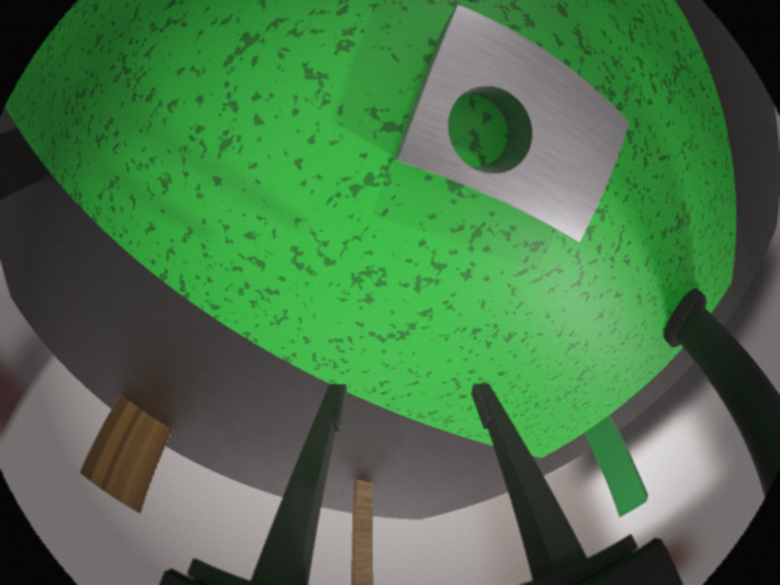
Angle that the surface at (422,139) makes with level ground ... 0°
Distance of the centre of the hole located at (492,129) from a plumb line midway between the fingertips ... 11 cm
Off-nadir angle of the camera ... 32°
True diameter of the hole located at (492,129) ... 4 cm
